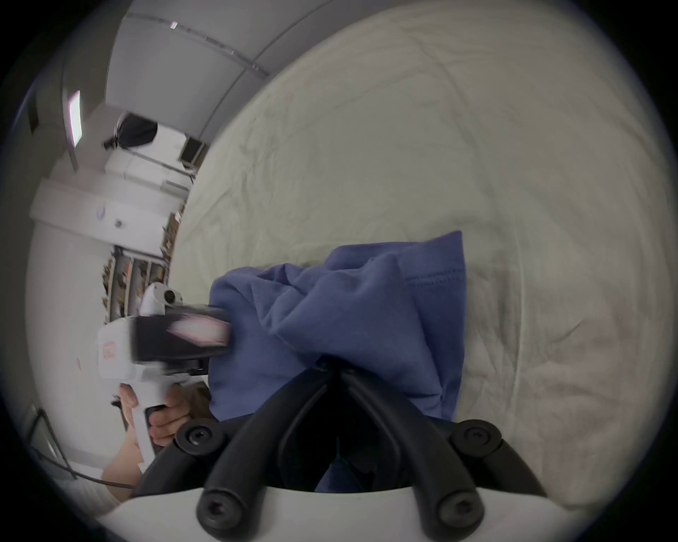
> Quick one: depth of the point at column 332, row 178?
I'd say 13.3 cm.
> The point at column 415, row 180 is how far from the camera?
Close to 9.4 cm.
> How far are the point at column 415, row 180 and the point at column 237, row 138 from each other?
The distance is about 47.8 cm.
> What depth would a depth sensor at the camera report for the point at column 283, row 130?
Its depth is about 20.2 cm.
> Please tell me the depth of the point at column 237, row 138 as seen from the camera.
It's about 37.0 cm away.
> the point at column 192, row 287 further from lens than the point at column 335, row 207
yes
